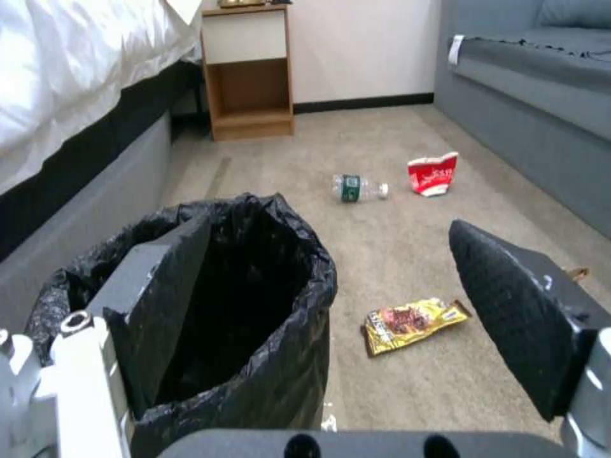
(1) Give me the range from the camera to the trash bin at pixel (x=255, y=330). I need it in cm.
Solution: 43.6 centimetres
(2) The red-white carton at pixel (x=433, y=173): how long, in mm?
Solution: 154 millimetres
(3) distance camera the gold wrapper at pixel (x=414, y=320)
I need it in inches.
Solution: 24.0 inches
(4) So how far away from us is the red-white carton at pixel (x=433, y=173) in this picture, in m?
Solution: 1.003 metres
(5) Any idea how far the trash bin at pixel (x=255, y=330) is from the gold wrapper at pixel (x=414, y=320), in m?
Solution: 0.337 metres
